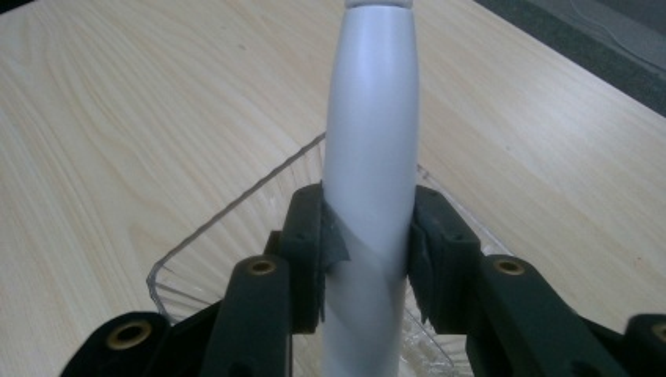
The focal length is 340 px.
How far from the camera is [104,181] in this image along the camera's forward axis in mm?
241

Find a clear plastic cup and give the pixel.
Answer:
(228, 236)

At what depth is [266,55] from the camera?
11.63 inches

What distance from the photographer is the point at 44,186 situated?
0.788 ft

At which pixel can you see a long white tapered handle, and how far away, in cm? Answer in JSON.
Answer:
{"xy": [369, 142], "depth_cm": 8.2}

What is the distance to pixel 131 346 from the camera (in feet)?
0.178

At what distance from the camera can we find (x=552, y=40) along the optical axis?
1133 mm

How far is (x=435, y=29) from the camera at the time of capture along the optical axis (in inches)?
12.10

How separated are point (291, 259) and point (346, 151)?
29 millimetres

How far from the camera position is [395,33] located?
3.16 inches

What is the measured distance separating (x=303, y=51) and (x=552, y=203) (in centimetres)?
22.8

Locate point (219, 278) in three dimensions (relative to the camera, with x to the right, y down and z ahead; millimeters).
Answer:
(-70, 56, 211)

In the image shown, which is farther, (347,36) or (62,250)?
(62,250)

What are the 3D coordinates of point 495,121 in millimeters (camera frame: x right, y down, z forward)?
(126, -51, 262)

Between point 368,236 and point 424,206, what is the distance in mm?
17

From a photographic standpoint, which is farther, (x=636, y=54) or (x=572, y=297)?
(x=636, y=54)

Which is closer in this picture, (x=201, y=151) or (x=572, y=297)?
(x=572, y=297)

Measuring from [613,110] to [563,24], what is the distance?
116.8 cm

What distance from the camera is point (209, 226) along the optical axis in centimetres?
22.6
